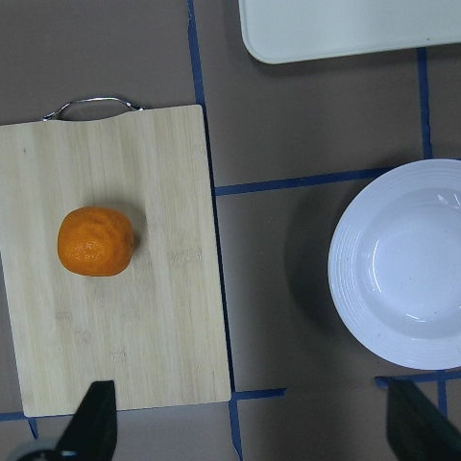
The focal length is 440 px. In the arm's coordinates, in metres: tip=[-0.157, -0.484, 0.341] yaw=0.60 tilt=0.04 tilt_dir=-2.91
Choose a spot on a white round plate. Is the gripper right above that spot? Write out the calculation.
White round plate: pixel (355, 263)
Spot straight below the gripper: (235, 255)
Offset right in the picture ≈ 0.127 m
Offset up in the picture ≈ -0.007 m
Picture right, in the arm's axes = (cos(yaw), sin(yaw)) = (cos(0.60), sin(0.60)) = (0.825, 0.565)
Picture up, in the arm's axes = (-sin(yaw), cos(yaw)) = (-0.565, 0.825)
Move = offset right × picture right + offset up × picture up = 0.127 × (0.825, 0.565) + (-0.007) × (-0.565, 0.825) = (0.109, 0.066) m
New position = tip + move = (-0.157, -0.484) + (0.109, 0.066) = (-0.048, -0.418) m
Distance to move = √(0.109² + 0.066²) = 0.127 m
Lined up (within 0.02 m)? 0.127 ≥ 0.02, so no
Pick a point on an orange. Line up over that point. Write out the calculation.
Orange: pixel (94, 242)
Spot straight below the gripper: (235, 255)
Offset right in the picture ≈ -0.136 m
Offset up in the picture ≈ 0.024 m
Picture right, in the arm's axes = (cos(yaw), sin(yaw)) = (cos(0.60), sin(0.60)) = (0.825, 0.565)
Picture up, in the arm's axes = (-sin(yaw), cos(yaw)) = (-0.565, 0.825)
Move = offset right × picture right + offset up × picture up = -0.136 × (0.825, 0.565) + 0.024 × (-0.565, 0.825) = (-0.126, -0.057) m
New position = tip + move = (-0.157, -0.484) + (-0.126, -0.057) = (-0.283, -0.541) m
Distance to move = √((-0.126)² + (-0.057)²) = 0.138 m
Lined up before moving (within 0.02 m)? 0.138 ≥ 0.02, so no
